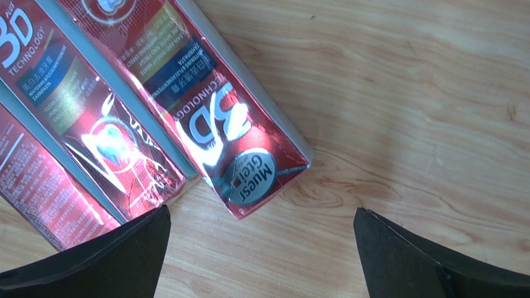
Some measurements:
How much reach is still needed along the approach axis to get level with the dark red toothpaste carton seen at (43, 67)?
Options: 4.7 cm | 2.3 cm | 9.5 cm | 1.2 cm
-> 9.5 cm
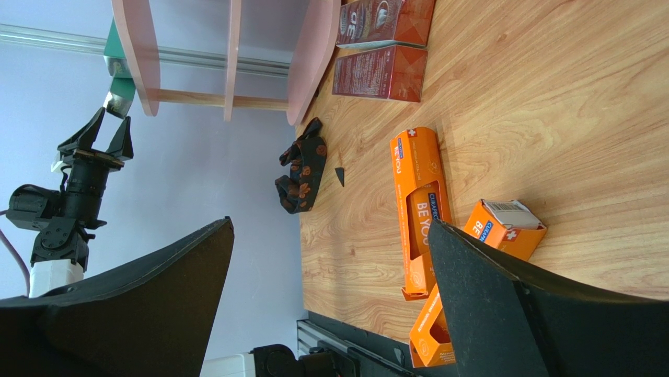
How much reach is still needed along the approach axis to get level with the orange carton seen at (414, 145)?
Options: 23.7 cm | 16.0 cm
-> 16.0 cm
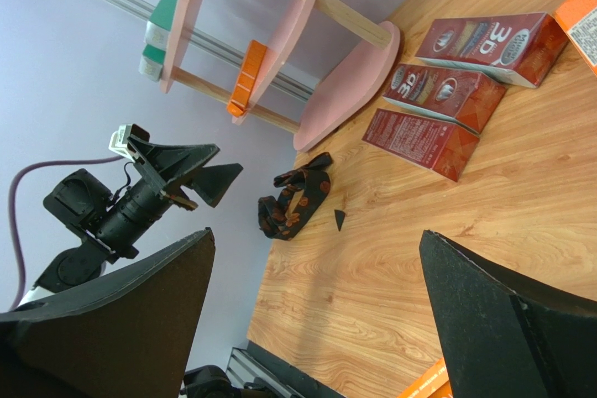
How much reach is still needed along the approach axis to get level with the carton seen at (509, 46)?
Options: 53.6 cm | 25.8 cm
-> 25.8 cm
